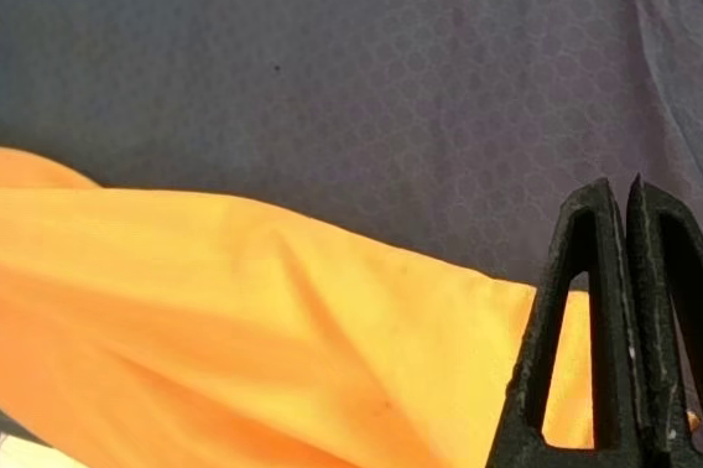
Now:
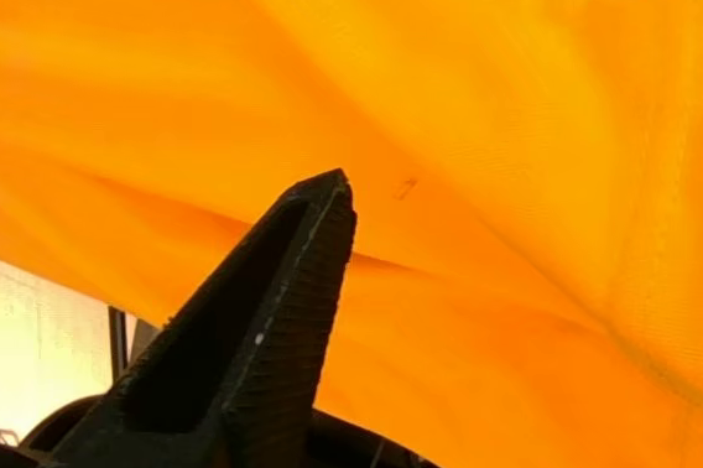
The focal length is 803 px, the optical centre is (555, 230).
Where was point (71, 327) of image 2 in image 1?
out of view
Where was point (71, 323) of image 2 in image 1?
out of view
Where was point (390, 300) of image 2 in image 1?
out of view
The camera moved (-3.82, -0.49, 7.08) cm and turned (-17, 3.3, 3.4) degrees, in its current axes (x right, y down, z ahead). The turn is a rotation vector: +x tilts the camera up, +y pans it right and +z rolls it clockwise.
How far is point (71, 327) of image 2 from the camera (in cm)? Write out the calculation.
Match in image 1: out of view, so can't triangulate
Depth by eye: about 128.9 cm
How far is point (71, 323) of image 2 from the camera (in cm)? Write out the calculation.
Match in image 1: out of view, so can't triangulate
Depth by eye: about 128.7 cm
